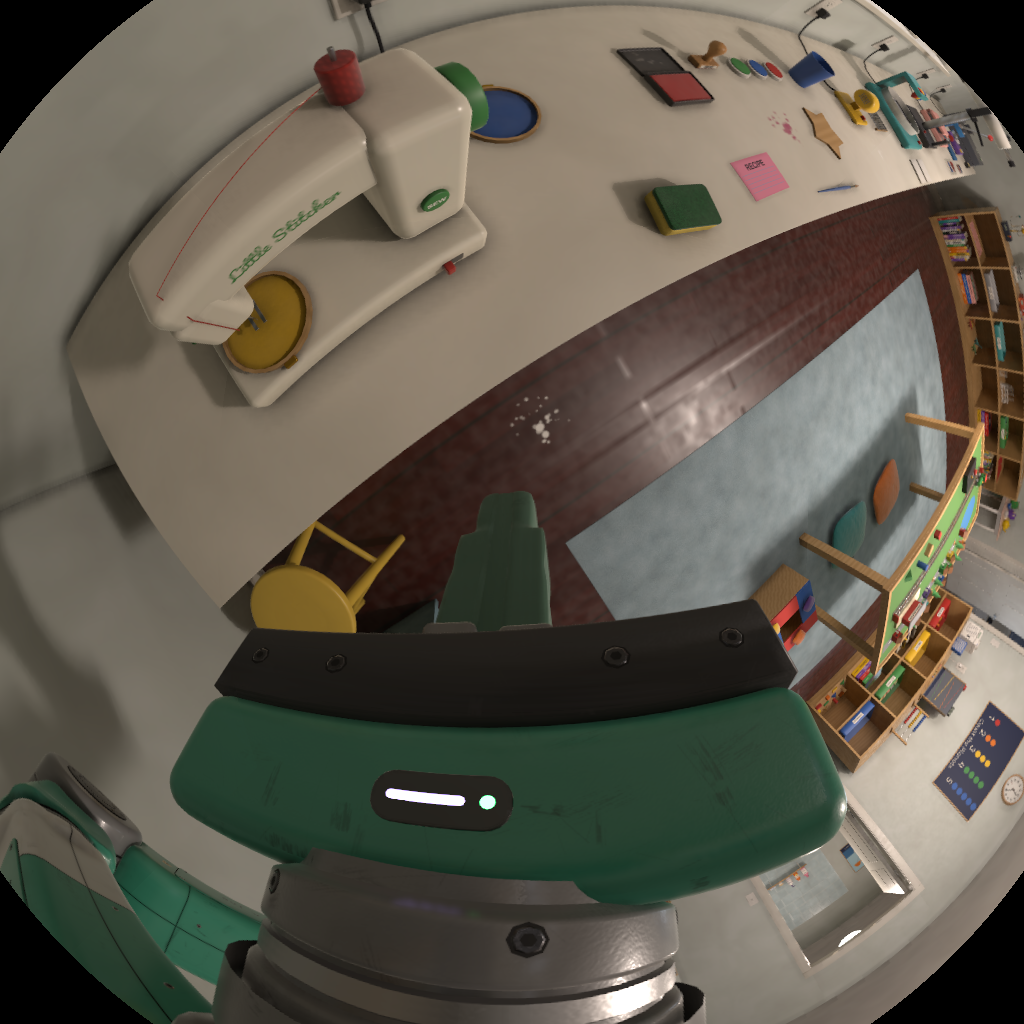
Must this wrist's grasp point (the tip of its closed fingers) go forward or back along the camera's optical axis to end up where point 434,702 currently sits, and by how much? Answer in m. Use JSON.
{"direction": "back", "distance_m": 0.100}

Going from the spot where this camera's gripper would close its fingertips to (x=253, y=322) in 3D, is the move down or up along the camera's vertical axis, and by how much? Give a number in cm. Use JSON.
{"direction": "up", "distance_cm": 19.3}

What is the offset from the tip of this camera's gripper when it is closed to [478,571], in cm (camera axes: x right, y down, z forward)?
(-0.9, 1.6, -4.9)

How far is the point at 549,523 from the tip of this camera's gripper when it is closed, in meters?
1.166

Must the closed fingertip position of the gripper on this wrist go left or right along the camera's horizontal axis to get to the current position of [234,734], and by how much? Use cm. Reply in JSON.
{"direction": "left", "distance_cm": 4.8}

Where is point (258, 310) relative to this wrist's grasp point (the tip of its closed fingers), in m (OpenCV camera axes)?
(-0.256, -0.205, 0.130)

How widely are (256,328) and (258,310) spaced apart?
0.019 meters

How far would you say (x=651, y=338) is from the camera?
3.779 ft

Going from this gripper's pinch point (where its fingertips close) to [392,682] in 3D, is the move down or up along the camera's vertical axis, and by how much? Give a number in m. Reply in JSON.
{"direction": "down", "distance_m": 0.028}

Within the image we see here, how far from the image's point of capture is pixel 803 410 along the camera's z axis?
1325 millimetres

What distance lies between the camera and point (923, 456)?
1620 mm

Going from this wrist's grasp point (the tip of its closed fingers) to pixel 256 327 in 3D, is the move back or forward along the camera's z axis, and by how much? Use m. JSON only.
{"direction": "forward", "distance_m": 0.136}

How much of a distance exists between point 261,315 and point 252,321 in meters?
0.012

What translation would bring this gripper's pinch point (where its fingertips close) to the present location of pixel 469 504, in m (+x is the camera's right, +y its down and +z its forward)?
(-0.141, -0.026, 1.094)

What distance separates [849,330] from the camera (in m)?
1.230

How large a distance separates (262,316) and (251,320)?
14mm

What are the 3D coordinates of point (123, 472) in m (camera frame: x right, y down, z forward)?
(-0.596, -0.061, 0.355)

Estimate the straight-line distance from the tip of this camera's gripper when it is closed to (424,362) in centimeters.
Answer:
31.3

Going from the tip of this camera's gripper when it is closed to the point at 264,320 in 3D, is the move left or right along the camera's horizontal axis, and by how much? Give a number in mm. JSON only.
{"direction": "left", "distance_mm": 249}

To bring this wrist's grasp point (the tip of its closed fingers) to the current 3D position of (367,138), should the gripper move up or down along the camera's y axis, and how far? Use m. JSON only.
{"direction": "up", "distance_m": 0.230}
